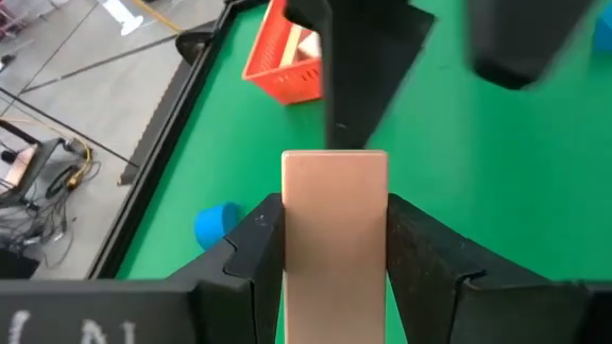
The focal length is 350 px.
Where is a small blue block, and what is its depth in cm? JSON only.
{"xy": [218, 218], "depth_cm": 28.8}
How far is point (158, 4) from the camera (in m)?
3.603
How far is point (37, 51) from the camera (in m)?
4.578
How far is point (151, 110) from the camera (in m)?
2.325
